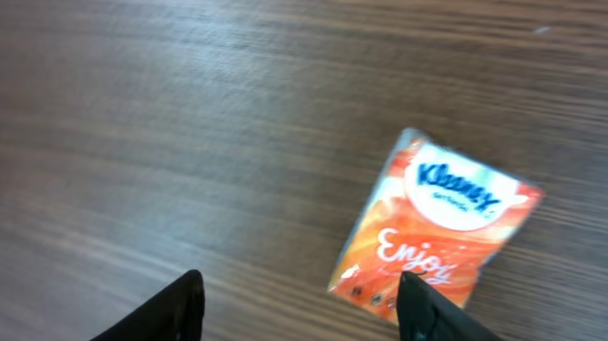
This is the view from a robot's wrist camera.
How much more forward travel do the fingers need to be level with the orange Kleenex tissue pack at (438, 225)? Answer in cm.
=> 2.7 cm
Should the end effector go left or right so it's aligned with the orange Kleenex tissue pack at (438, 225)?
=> Right
